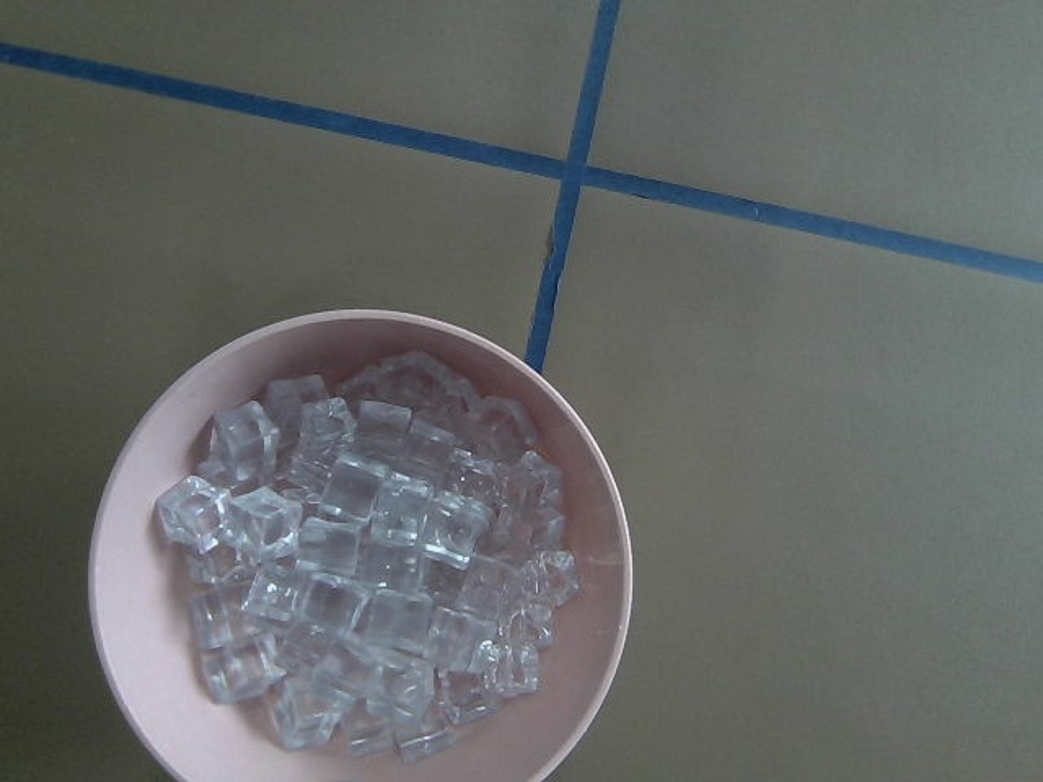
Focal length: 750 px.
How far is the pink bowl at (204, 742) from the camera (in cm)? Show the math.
True span ≈ 20.1 cm
Edges: (92, 546), (628, 546)
Span in the image = 628 − 92 = 536 px
Depth = focal length × true span / span in the image = 750 × 20.1 / 536 = 28.1 cm
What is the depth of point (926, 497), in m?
0.386
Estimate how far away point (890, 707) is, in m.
0.383
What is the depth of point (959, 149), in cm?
39.0
